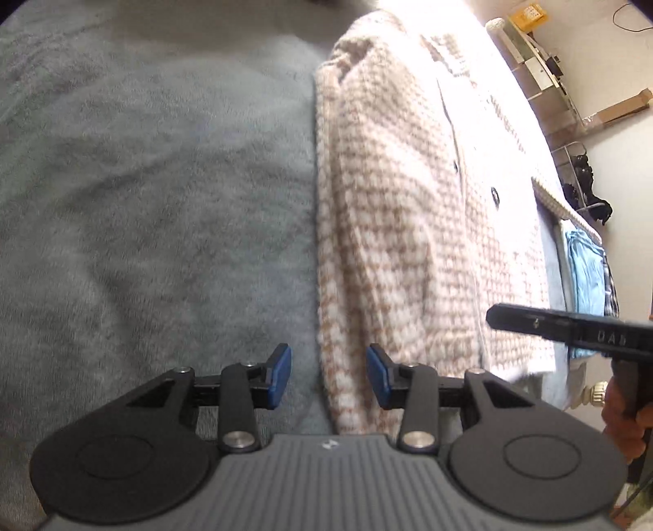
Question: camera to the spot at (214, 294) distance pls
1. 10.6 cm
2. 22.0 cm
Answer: 2

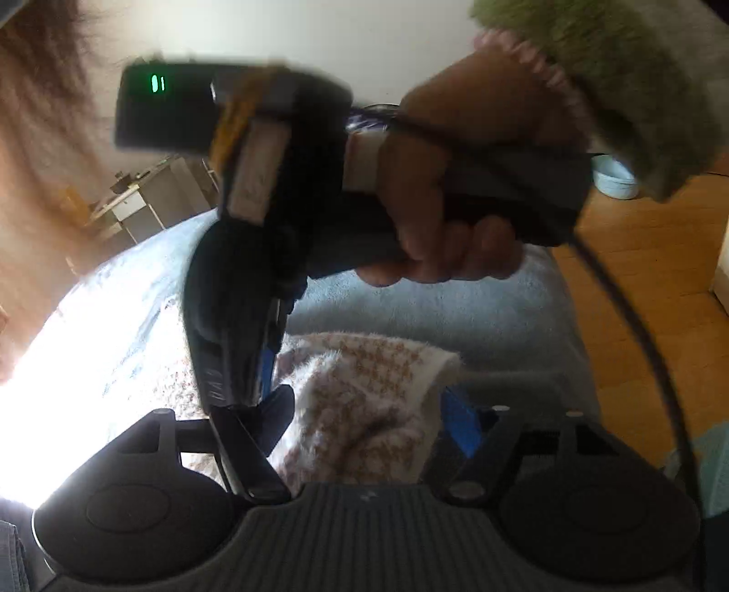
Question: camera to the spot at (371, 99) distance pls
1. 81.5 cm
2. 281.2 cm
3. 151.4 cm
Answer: 3

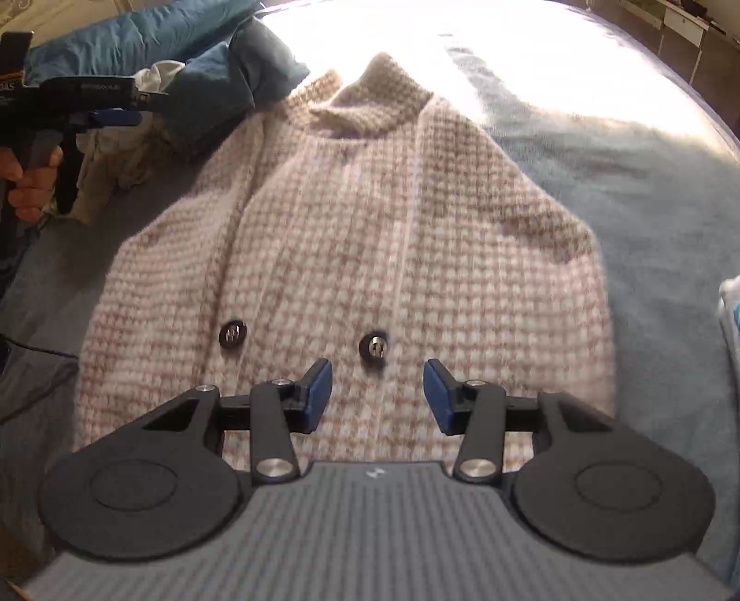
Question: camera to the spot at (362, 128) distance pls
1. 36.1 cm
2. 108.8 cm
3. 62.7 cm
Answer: 1

